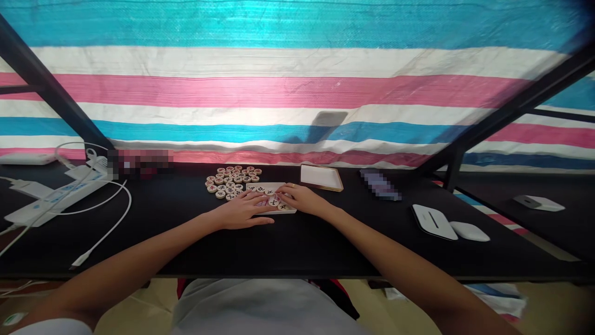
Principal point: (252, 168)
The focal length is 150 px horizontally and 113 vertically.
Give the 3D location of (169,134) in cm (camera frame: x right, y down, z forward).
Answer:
(-24.2, -13.1, 43.1)

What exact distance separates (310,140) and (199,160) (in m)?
0.393

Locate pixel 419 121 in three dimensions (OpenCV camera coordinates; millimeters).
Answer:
(443, -164, 394)

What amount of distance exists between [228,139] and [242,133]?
50 millimetres

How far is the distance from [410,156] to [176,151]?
802 millimetres

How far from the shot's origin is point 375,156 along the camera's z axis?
0.512m

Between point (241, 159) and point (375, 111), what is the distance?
416 millimetres

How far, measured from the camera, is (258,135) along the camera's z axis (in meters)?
0.418

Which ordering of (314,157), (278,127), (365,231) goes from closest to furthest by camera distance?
(365,231), (278,127), (314,157)

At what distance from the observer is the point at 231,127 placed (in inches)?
15.45

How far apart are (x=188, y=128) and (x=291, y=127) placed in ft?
0.922

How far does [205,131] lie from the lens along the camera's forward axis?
1.352 ft

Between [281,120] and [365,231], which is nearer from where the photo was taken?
[365,231]

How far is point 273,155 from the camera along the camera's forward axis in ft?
1.615

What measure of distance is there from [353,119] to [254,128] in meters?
0.266

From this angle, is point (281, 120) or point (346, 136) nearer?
point (281, 120)

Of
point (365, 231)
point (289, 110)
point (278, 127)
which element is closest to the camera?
point (365, 231)

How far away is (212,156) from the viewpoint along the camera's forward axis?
1.698 feet

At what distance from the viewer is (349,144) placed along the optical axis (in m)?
0.454

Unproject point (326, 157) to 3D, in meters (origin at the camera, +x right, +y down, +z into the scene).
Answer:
(0.257, -0.048, 0.514)

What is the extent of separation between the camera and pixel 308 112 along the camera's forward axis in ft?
1.130

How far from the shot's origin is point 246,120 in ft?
1.204
